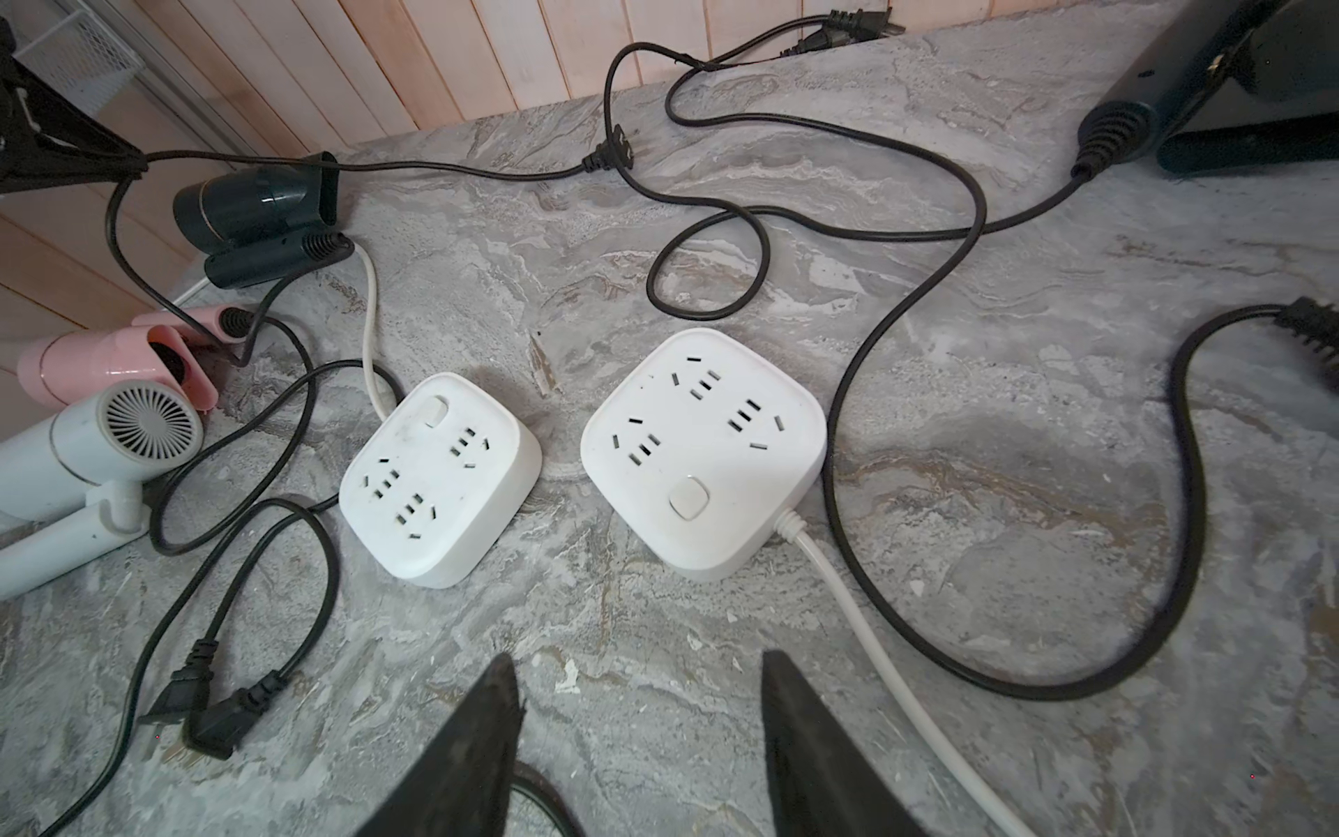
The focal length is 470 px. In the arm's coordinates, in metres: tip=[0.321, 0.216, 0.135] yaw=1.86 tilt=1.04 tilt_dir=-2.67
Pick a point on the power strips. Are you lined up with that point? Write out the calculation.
Power strips: pixel (441, 478)
Going straight down, the gripper lands at: (734, 700)
Error right in the picture ≈ -0.143 m
Error up in the picture ≈ 0.097 m
Picture right, in the arm's axes = (cos(yaw), sin(yaw)) = (cos(1.86), sin(1.86)) = (-0.285, 0.958)
Picture up, in the arm's axes = (-sin(yaw), cos(yaw)) = (-0.958, -0.285)
Move = error right × picture right + error up × picture up = -0.143 × (-0.285, 0.958) + 0.097 × (-0.958, -0.285) = (-0.052, -0.165) m
New position = tip + move = (0.321, 0.216) + (-0.052, -0.165) = (0.269, 0.051) m
Length of the move = √((-0.052)² + (-0.165)²) = 0.173 m
Lined up (within 0.02 m)? 0.173 ≥ 0.02, so no
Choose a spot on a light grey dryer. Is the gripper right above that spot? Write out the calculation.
Light grey dryer: pixel (95, 441)
Going straight down, the gripper lands at: (734, 700)
Error right in the picture ≈ -0.411 m
Error up in the picture ≈ 0.141 m
Picture right, in the arm's axes = (cos(yaw), sin(yaw)) = (cos(1.86), sin(1.86)) = (-0.285, 0.958)
Picture up, in the arm's axes = (-sin(yaw), cos(yaw)) = (-0.958, -0.285)
Move = error right × picture right + error up × picture up = -0.411 × (-0.285, 0.958) + 0.141 × (-0.958, -0.285) = (-0.018, -0.434) m
New position = tip + move = (0.321, 0.216) + (-0.018, -0.434) = (0.303, -0.218) m
Length of the move = √((-0.018)² + (-0.434)²) = 0.434 m
Lined up (within 0.02 m)? 0.434 ≥ 0.02, so no
